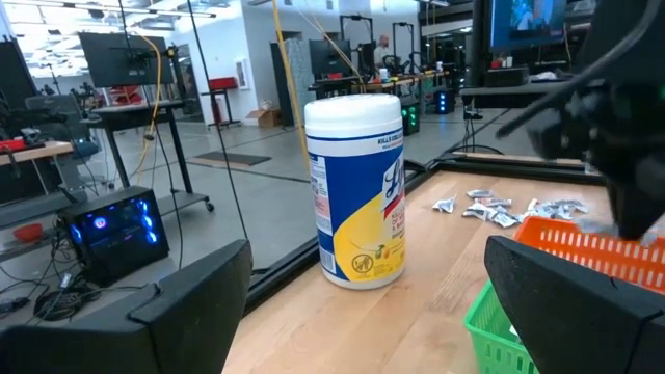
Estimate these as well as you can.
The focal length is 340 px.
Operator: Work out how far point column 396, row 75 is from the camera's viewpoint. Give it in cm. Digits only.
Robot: 453.0
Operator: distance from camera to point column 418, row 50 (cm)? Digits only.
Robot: 476.2
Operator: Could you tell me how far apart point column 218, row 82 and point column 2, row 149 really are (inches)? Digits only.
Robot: 166.1
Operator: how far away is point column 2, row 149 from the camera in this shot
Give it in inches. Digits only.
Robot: 61.8
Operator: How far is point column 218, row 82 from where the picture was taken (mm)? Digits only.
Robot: 5473
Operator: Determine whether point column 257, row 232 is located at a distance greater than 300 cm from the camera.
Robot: no
